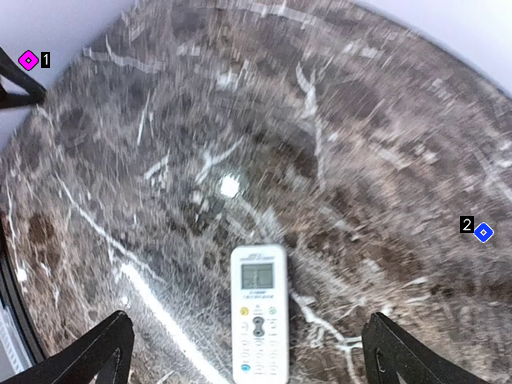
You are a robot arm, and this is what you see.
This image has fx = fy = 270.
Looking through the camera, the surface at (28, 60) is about 16.4 inches away.
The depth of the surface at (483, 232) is 8.2 inches.
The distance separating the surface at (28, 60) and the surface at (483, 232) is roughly 32.4 inches.
